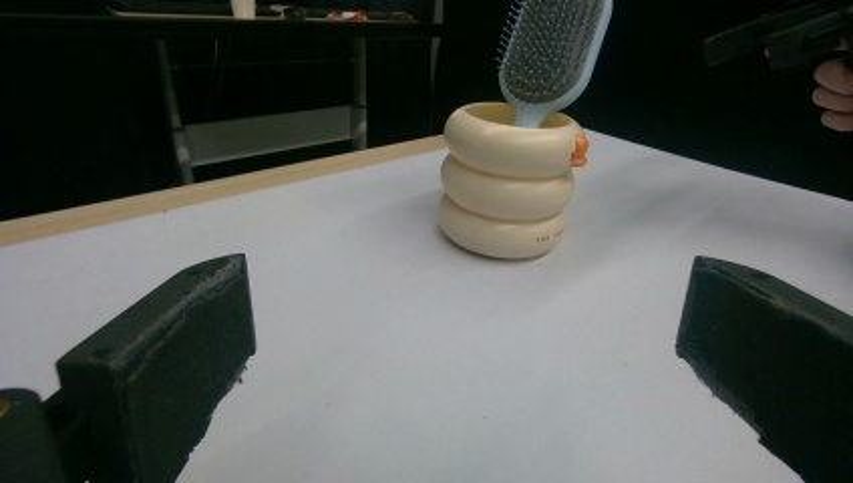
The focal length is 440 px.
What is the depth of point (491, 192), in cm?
30.1
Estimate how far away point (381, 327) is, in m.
0.26
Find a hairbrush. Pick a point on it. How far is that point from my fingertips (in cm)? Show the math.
Where the fingertips would meet: pixel (463, 270), depth ≈ 11.4 cm
Hairbrush: pixel (552, 39), depth ≈ 30.5 cm
Ahead = object depth − fingertip depth = 30.5 − 11.4 = 19.1 cm
Right of the fingertips ≈ 7.9 cm
Down from the fingertips ≈ -15.0 cm
Straight-line distance = √(ahead² + right² + down²) = √(19.1² + 7.9² + (-15.0)²) = 25.5 cm
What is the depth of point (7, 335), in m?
0.23
